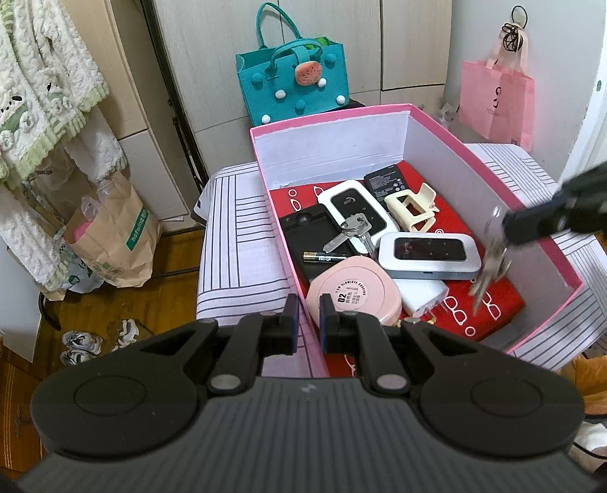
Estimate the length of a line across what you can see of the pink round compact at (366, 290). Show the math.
Physical size ≈ 7.7 cm
Endpoints: (309, 290), (398, 290)
Size in the image = 398 − 309 = 89 px
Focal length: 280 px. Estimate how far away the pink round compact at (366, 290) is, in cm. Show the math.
Depth = focal length × physical size ÷ size in the image = 280 × 7.7 ÷ 89 = 24.2 cm
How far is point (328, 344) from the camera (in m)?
0.097
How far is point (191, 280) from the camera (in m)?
1.087
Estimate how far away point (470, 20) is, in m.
0.712
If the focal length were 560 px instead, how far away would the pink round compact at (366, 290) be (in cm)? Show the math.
Depth = focal length × physical size ÷ size in the image = 560 × 7.7 ÷ 89 = 48.4 cm
